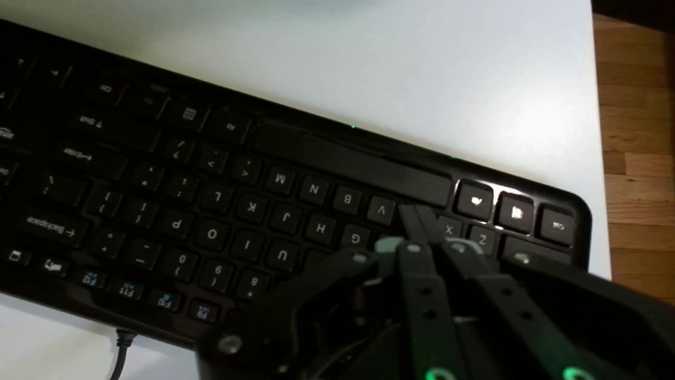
Q: Can I get the width of the keycap? Measure in mm. Tell me briefly.
A: The width of the keycap is 14 millimeters.
Q: Find the distance between the computer keyboard and the camera. Measure in mm. Answer in a sentence.
A: Seen from the camera, the computer keyboard lies at a depth of 204 millimeters.
Q: Give an estimate of the distance between the computer keyboard at pixel x=284, y=219 and the keycap at pixel x=250, y=208. Measure in mm. Tell me briefly.
A: The computer keyboard and the keycap are 19 millimeters apart.
Q: Looking at this photo, what's the depth of the keycap? Measure in mm. Tell me briefly.
A: The keycap sits 204 millimeters from the camera.
